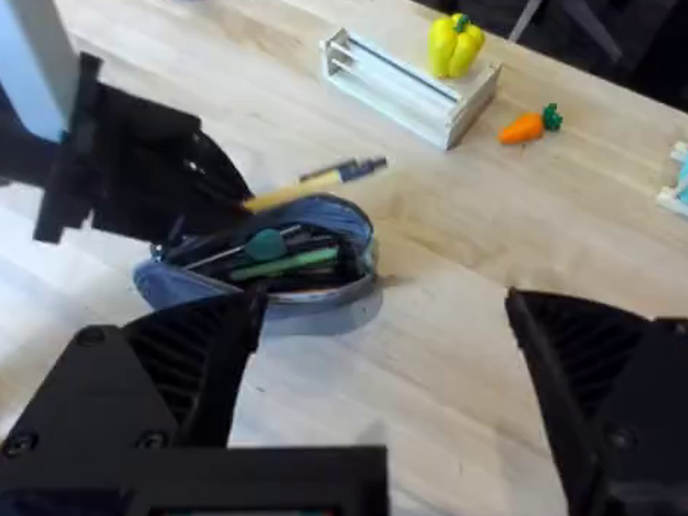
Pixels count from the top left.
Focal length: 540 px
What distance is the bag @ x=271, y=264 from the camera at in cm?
about 55.3 centimeters
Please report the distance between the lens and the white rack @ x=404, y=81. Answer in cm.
about 62.1 centimeters
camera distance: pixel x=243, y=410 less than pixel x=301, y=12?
yes
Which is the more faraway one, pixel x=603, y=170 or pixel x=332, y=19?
pixel x=332, y=19
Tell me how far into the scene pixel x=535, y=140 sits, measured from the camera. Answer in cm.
about 63.2 centimeters
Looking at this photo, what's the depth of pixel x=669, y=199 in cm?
about 57.8 centimeters
